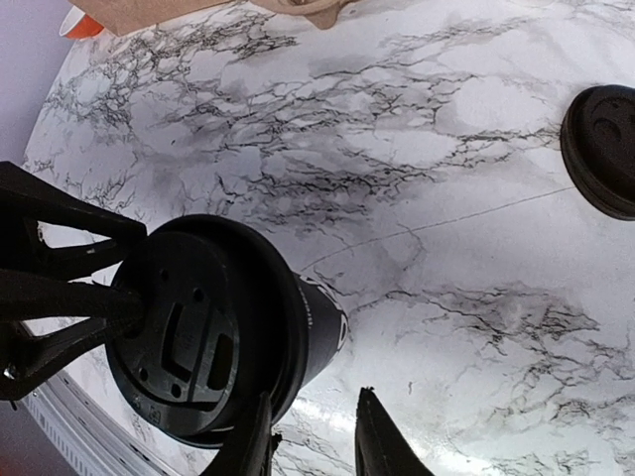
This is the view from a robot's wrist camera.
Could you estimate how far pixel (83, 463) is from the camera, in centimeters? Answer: The depth is 27.5cm.
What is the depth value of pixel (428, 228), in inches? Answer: The camera is 7.8in from pixel (428, 228).
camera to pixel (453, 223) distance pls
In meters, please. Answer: I'd say 0.192m.
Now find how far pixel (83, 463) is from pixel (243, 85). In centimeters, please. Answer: Just about 44.5cm.
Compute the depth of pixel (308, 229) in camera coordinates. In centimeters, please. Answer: I'd say 22.7cm.
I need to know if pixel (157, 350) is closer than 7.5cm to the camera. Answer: No.
